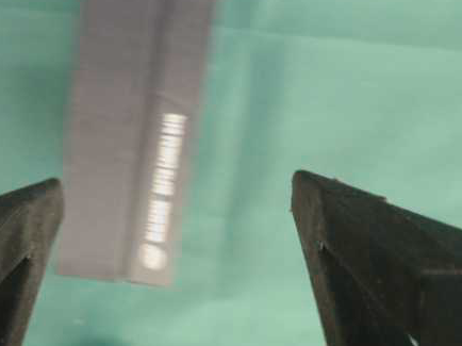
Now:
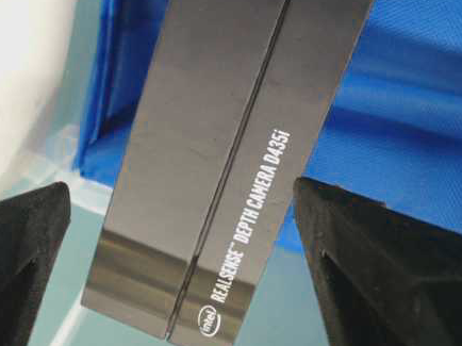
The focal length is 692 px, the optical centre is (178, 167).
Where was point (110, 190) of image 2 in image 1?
out of view
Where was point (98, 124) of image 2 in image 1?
out of view
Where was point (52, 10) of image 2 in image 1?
out of view
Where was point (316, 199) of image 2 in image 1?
on the gripper
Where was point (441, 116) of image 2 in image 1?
out of view
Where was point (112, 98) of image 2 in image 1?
out of view
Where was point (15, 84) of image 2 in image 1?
out of view
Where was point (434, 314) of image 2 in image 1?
on the gripper
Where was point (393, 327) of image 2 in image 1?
on the gripper
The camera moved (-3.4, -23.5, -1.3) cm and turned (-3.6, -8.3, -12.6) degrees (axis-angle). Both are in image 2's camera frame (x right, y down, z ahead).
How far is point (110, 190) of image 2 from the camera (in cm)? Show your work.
Same point in image 1: out of view, so can't triangulate
Estimated depth ≈ 32.2 cm
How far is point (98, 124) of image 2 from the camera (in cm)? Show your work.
Same point in image 1: out of view, so can't triangulate
Estimated depth ≈ 29.7 cm
